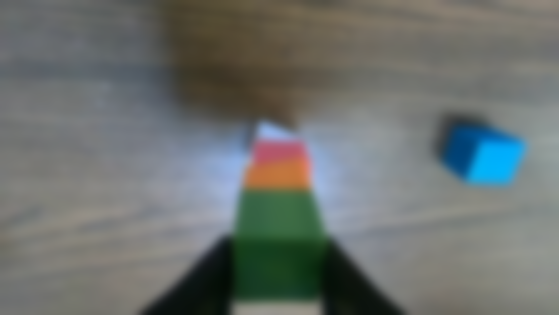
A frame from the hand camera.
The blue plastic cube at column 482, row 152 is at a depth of 0.156 meters.
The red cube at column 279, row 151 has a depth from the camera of 0.132 meters.
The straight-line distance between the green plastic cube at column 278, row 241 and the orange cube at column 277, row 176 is 0.034 meters.
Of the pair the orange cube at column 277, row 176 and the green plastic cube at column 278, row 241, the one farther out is the orange cube.
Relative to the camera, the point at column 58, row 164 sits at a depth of 0.178 meters.
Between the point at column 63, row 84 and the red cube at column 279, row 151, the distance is 0.130 meters.
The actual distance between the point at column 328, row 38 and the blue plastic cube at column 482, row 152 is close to 0.105 meters.
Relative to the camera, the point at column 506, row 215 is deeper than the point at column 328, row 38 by 0.053 meters.
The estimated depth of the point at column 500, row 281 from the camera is 0.235 meters.
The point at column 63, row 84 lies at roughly 0.159 meters from the camera.
